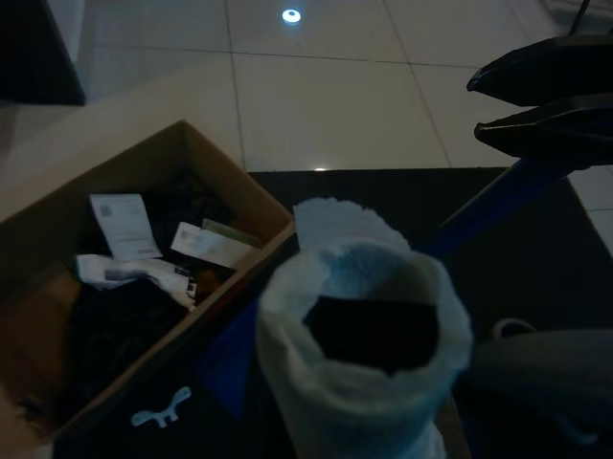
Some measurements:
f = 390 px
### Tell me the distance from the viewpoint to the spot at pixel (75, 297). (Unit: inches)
23.6 in.

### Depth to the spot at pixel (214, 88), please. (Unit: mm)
879 mm.

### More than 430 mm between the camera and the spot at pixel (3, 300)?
Yes.

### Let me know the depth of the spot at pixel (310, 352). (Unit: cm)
9.1 cm.

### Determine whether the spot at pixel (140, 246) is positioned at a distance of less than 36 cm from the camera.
No.

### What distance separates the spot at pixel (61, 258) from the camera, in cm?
61.0 cm.

